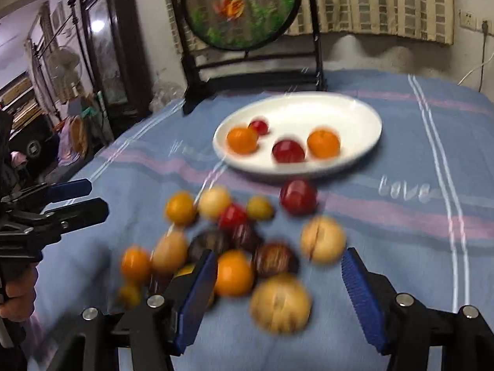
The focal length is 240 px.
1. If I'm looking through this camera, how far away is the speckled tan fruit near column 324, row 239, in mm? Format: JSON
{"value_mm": 199}
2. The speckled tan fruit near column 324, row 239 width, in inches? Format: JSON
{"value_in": 1.6}
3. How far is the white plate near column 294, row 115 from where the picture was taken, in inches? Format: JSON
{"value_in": 16.7}
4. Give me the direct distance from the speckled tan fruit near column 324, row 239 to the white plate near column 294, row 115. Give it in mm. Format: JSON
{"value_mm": 289}
